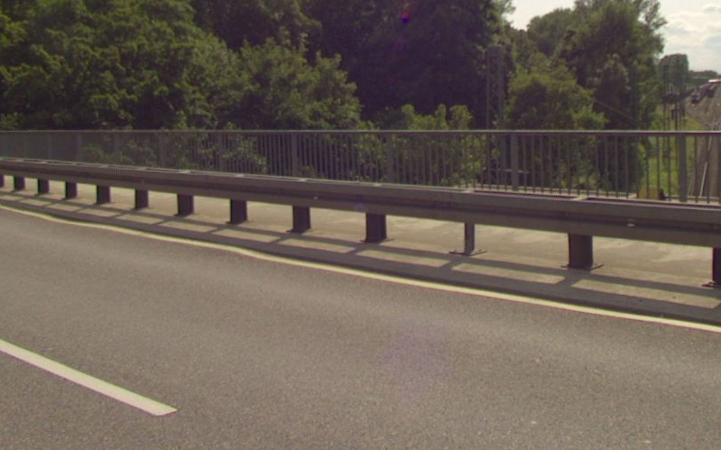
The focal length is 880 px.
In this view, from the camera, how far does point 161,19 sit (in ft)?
154

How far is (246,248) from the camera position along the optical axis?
33.9 ft

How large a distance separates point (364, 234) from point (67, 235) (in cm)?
484

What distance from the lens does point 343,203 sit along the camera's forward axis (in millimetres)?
9799

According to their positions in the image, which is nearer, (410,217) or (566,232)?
(566,232)

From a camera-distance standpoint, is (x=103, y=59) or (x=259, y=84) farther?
(x=259, y=84)

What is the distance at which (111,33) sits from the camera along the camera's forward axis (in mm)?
39798

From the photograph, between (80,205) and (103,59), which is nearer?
(80,205)

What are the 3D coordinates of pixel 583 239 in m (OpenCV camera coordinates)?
(2.33, 0.14, 9.33)

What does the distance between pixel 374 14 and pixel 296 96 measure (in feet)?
89.4

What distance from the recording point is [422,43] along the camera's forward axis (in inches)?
2533

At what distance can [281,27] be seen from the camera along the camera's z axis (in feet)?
208

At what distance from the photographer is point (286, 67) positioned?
159 feet

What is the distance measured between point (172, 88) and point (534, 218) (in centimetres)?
3317

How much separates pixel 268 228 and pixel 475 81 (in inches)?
2095

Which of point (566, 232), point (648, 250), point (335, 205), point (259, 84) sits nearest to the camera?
point (566, 232)

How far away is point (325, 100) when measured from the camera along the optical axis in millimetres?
50559

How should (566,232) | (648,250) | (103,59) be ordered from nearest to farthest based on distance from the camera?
(566,232) < (648,250) < (103,59)

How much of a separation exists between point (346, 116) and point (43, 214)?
35.4 m

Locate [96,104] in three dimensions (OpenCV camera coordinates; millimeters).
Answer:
(-10204, -4540, 34042)

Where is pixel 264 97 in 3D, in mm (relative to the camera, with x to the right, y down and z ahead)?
(-5046, -6543, 46331)

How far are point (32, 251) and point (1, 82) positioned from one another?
108 ft

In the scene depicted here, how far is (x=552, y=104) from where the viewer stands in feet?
161
